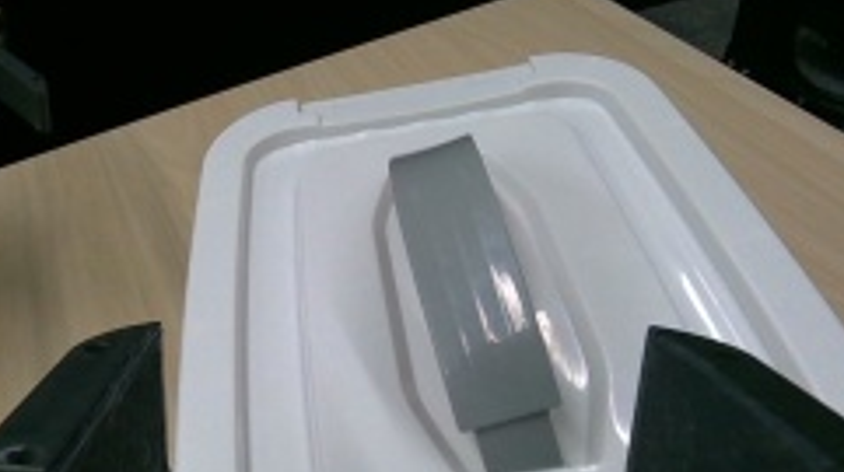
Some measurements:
Query: Next, the distance between the handle near (467, 309) and the lid near (320, 386). Round it. Answer in a sentence.
Result: The vector from the handle near (467, 309) to the lid near (320, 386) has a length of 0.05 metres.
Query: How far is the handle near (467, 309) from me, looking through this camera? Round it. Answer in a sentence.
Result: Seen from the camera, the handle near (467, 309) lies at a depth of 0.18 metres.
Query: How about the handle near (467, 309), does it exceed 0.01 metres across?
Result: Yes.
Query: The lid near (320, 386) — depth? Round it. Answer in a sentence.
Result: The depth at the lid near (320, 386) is 0.20 metres.
